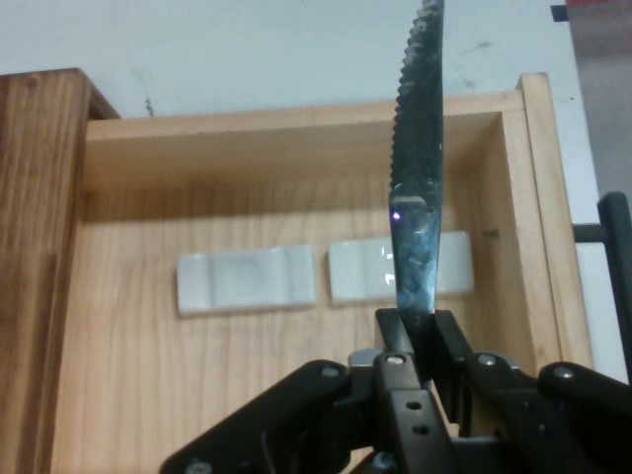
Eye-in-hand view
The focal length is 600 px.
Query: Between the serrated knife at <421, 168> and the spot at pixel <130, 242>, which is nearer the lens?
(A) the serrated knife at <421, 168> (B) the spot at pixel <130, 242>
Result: (A) the serrated knife at <421, 168>
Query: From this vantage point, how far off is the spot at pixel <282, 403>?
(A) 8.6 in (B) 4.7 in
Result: (B) 4.7 in
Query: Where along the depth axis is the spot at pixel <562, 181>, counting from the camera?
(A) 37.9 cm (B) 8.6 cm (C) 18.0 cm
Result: (A) 37.9 cm
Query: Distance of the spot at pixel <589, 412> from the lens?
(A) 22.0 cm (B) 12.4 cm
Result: (B) 12.4 cm
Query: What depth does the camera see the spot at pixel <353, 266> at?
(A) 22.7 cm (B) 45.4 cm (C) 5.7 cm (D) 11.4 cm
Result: (B) 45.4 cm
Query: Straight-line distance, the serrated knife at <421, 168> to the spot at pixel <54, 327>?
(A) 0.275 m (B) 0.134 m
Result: (A) 0.275 m
